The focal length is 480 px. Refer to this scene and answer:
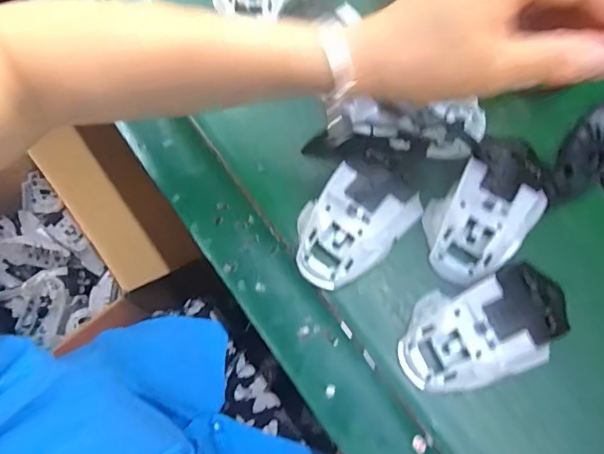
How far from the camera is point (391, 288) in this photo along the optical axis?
0.349m

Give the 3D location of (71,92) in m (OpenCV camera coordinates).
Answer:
(-0.129, -0.076, 0.271)

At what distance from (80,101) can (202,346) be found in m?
0.321

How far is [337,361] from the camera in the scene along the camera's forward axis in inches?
13.38

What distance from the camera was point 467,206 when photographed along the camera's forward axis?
0.333m

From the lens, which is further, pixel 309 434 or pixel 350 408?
pixel 309 434

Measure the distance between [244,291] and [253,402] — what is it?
0.175 metres

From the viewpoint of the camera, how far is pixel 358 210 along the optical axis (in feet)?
1.097

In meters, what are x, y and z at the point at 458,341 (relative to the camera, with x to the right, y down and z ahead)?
(0.102, 0.075, 0.316)

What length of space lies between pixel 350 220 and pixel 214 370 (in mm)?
267

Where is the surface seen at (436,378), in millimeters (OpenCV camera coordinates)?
(90, 101, 321)

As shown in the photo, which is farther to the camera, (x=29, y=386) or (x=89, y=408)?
(x=89, y=408)

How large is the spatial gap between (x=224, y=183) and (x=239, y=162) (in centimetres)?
2.2

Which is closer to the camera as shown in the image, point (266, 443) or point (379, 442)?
point (379, 442)

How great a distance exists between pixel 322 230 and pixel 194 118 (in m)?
0.140

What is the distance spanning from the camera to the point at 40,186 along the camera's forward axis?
915mm

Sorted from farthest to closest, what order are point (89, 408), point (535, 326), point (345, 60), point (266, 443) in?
1. point (266, 443)
2. point (535, 326)
3. point (89, 408)
4. point (345, 60)

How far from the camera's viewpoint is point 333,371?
1.108 ft

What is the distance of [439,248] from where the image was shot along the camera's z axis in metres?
0.345

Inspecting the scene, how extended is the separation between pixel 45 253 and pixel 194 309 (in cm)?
48.7

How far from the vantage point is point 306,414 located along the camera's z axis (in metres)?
0.470

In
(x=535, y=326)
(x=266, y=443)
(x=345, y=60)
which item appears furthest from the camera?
(x=266, y=443)

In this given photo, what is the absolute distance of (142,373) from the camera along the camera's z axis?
18.68 inches
